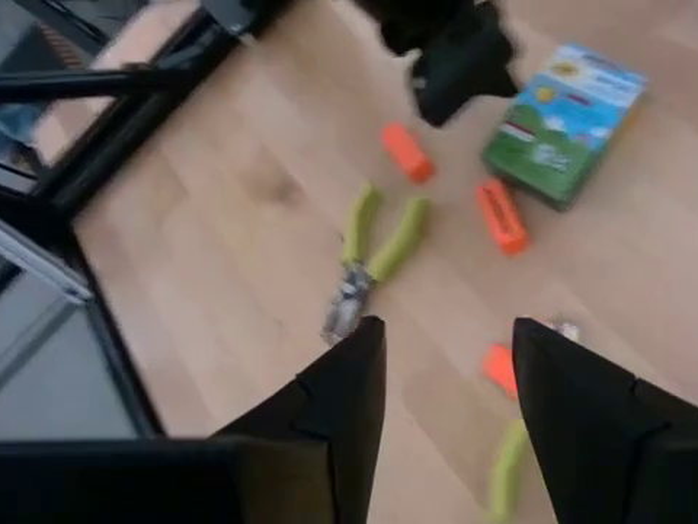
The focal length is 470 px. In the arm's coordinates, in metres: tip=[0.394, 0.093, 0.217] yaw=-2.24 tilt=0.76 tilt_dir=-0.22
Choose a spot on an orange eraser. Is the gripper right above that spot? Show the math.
Orange eraser: pixel (410, 159)
Going straight down, the gripper lands at: (560, 384)
Offset right in the image ≈ -0.099 m
Offset up in the image ≈ 0.180 m
Image right, in the arm's axes = (cos(yaw), sin(yaw)) = (cos(-2.24), sin(-2.24)) = (-0.620, -0.784)
Image up, in the arm's axes = (-sin(yaw), cos(yaw)) = (0.784, -0.620)
Move = offset right * image right + offset up * image up = -0.099 * (-0.620, -0.784) + 0.180 * (0.784, -0.620) = (0.203, -0.034) m
New position = tip + move = (0.394, 0.093) + (0.203, -0.034) = (0.597, 0.059) m
Distance to move = sqrt(0.203^2 + (-0.034)^2) = 0.206 m
Lined up (within 0.02 m)? 0.206 >= 0.02, so no
